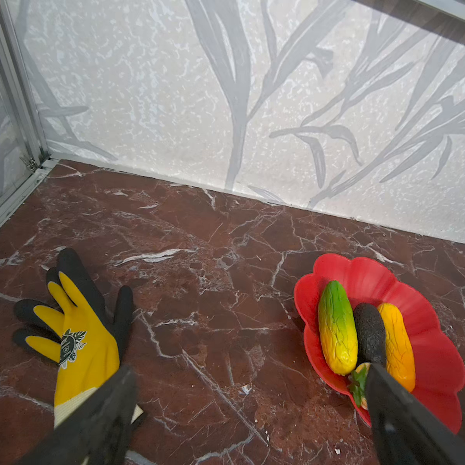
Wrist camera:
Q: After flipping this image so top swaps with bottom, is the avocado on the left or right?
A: right
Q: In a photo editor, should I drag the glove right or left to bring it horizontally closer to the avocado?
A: right
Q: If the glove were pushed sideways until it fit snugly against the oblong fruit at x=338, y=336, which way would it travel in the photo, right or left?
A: right
